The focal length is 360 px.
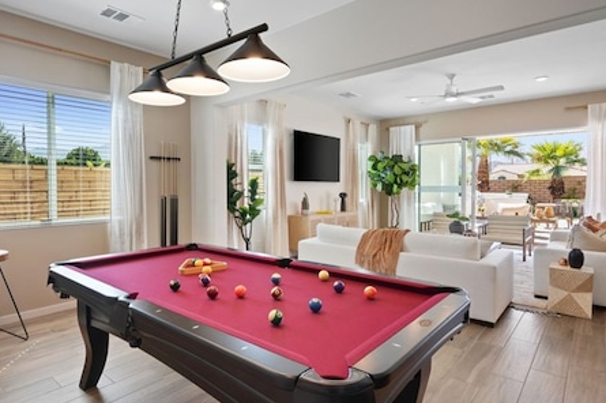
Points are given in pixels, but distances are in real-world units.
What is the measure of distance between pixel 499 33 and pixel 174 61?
2.14 meters

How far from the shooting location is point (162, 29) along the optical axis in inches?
135

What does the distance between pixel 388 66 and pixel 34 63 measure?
3.26 m

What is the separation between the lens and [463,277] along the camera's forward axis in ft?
11.3

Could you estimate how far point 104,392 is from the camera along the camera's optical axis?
2.07 metres

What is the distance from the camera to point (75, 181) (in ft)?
11.4

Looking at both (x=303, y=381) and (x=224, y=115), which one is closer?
(x=303, y=381)

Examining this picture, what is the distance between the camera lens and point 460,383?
8.04 feet

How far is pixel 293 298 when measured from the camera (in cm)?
168

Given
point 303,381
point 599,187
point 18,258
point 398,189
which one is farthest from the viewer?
point 398,189

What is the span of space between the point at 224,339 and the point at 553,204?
11523 mm

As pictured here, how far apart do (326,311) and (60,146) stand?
331cm

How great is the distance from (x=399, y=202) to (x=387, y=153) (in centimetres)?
121

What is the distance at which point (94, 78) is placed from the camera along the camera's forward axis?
350 centimetres

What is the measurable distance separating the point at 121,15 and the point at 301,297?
3117 millimetres

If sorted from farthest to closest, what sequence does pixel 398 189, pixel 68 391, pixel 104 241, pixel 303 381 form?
pixel 398 189 → pixel 104 241 → pixel 68 391 → pixel 303 381

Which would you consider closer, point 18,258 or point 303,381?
point 303,381

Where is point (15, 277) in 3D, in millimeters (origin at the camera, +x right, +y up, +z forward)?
(-2671, -704, 2980)

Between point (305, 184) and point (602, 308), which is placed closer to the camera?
point (602, 308)

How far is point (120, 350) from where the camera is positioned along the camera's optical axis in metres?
2.62

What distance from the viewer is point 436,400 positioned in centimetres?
225

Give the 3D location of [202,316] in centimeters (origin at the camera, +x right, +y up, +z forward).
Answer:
(-40, -45, 137)

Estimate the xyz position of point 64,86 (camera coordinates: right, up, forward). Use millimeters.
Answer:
(-2418, 1166, 3268)
